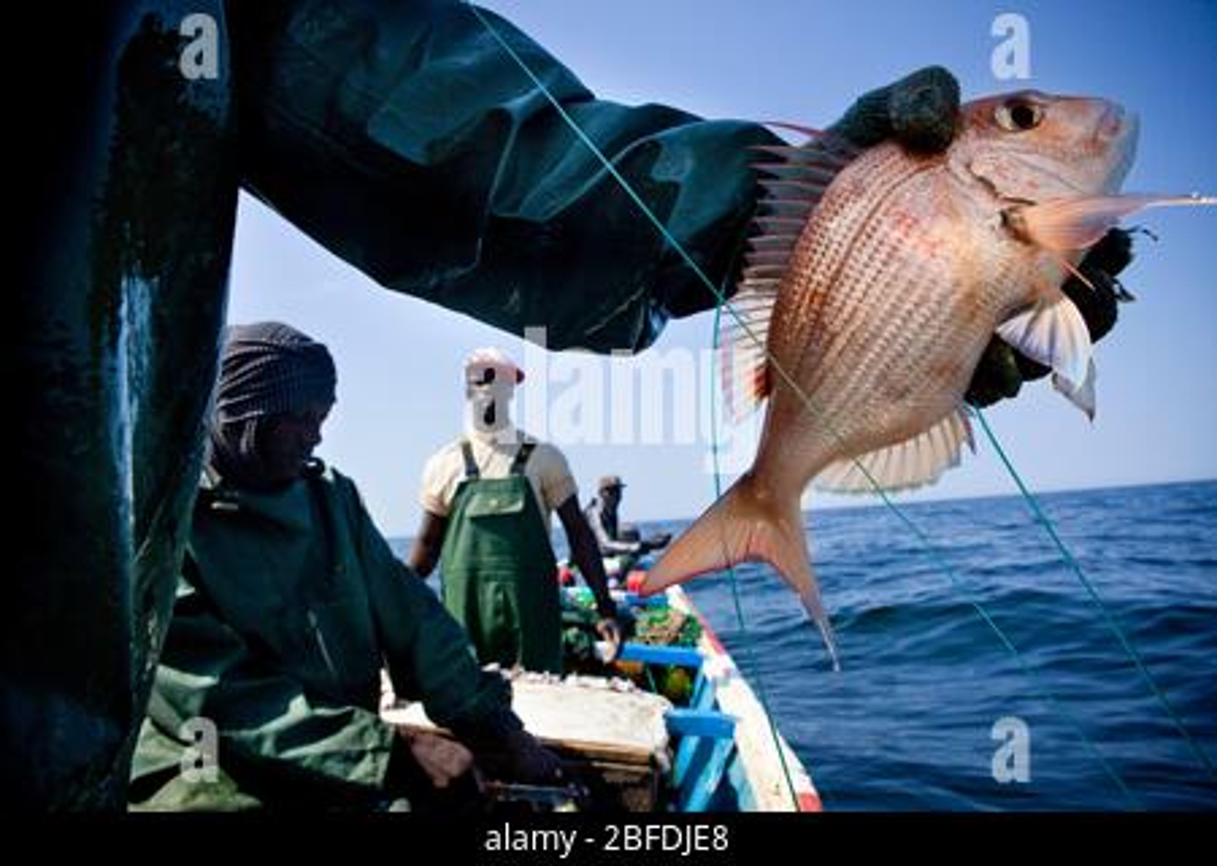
<question>Which has the larger distance to the camera, the black head scarf or the green overalls?</question>
<answer>green overalls</answer>
<question>Is the standing man at [504, 529] set back farther from the camera than the point at [258, 737]?</question>
<answer>yep</answer>
<question>From the viewpoint of this shot, is the seated man at [304, 621] under 0.87 meters away?</question>
<answer>nope</answer>
<question>How much distance separates the camera from the point at [463, 296] in m? Number only.</question>
<answer>1.02</answer>
